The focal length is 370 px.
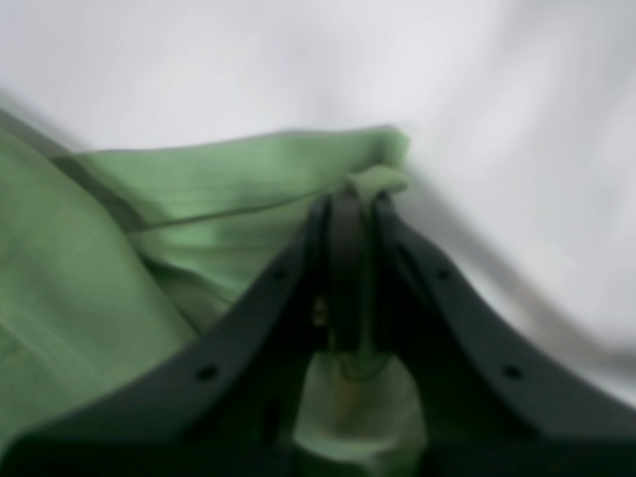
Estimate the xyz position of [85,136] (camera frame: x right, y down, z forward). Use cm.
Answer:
(-10.9, -4.9, 19.0)

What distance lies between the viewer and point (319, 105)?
154mm

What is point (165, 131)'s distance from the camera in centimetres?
17.7

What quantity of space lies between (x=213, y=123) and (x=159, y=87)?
0.031m

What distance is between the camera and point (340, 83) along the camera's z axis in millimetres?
150

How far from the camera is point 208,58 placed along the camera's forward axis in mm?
168

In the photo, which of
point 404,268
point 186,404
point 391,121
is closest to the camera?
point 186,404

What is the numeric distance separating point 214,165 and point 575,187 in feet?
0.451

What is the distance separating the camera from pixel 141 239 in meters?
0.167

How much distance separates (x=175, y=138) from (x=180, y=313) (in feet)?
0.253

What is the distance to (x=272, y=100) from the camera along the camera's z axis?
0.161 meters

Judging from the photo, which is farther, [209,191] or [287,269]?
[209,191]

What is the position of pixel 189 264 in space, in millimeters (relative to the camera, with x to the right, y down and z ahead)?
(-51, 11, 158)

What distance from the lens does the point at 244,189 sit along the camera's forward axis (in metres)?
0.152

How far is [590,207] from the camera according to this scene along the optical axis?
122 millimetres

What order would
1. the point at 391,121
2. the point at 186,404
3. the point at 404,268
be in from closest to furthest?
the point at 186,404
the point at 404,268
the point at 391,121

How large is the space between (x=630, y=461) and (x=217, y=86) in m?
0.177

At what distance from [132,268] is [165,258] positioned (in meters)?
0.017

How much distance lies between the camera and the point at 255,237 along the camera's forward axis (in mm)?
151

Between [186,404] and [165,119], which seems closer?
[186,404]

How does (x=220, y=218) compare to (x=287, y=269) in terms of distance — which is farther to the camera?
(x=220, y=218)

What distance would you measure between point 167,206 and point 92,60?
8.4cm

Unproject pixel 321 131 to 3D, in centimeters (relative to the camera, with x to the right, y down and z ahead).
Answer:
(0.2, -4.4, 15.3)
